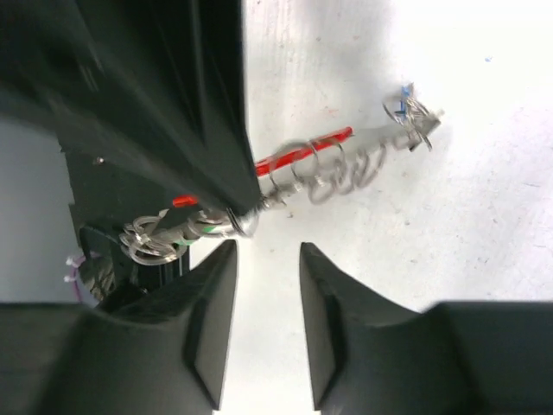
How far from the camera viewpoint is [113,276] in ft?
1.421

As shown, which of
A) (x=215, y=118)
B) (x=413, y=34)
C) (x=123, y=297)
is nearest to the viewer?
(x=215, y=118)

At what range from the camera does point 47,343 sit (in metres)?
0.031

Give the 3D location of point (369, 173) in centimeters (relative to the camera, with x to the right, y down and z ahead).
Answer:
(7.7, -2.7, 27.7)

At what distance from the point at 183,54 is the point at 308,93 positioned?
0.620 ft

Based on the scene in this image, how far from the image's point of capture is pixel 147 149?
0.088m

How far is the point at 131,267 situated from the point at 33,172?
0.163 meters

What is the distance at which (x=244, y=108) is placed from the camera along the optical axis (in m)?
0.117

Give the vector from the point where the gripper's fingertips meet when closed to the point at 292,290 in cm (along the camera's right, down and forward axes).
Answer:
(2.2, 7.0, 20.9)

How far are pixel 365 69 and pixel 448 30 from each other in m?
0.056

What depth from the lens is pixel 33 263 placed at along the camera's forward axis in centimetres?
48.4

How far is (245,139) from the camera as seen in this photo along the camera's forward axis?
0.396 ft

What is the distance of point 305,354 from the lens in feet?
1.291

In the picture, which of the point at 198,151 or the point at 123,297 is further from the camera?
the point at 123,297

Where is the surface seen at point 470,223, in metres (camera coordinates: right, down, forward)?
(0.157, 0.014, 0.270)

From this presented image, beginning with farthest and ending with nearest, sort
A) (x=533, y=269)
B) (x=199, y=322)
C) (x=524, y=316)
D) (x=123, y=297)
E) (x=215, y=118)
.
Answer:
(x=123, y=297), (x=533, y=269), (x=215, y=118), (x=199, y=322), (x=524, y=316)

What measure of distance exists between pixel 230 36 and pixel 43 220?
1.440 feet

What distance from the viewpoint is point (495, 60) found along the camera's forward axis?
219 millimetres

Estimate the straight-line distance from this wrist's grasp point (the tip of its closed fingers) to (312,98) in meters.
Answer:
0.159

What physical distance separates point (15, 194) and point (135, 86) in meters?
0.471

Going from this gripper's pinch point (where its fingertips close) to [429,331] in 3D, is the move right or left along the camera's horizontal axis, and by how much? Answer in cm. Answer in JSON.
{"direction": "right", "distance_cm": 2.0}

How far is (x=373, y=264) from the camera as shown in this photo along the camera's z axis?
31.4 cm

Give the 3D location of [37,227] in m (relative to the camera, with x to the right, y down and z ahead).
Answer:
(-0.313, 0.028, 0.444)

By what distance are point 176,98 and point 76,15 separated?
0.034 metres

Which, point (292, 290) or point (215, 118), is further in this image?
point (292, 290)

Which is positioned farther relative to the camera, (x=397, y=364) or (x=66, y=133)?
(x=66, y=133)

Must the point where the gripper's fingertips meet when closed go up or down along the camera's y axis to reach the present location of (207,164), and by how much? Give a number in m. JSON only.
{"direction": "up", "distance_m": 0.031}
